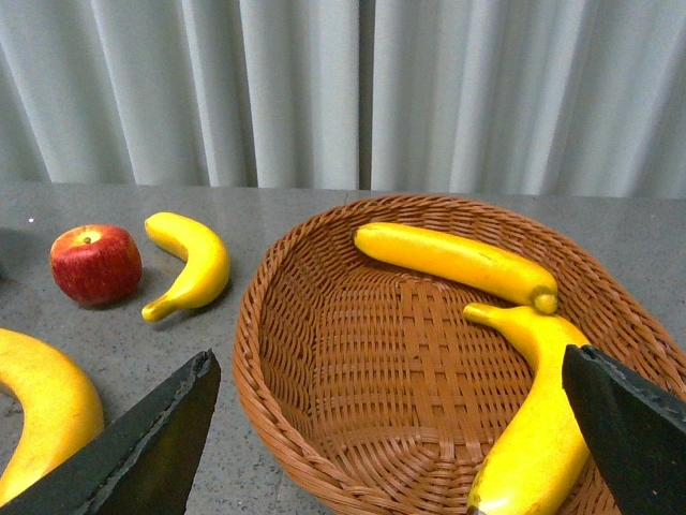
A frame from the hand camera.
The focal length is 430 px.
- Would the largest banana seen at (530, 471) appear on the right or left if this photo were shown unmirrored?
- Right
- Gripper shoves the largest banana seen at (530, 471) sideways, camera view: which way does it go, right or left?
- Right
